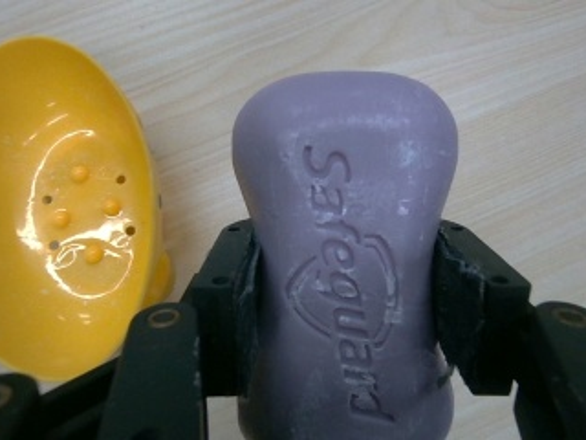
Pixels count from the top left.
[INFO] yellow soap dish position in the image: 39,220
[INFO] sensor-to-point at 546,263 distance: 20.0cm
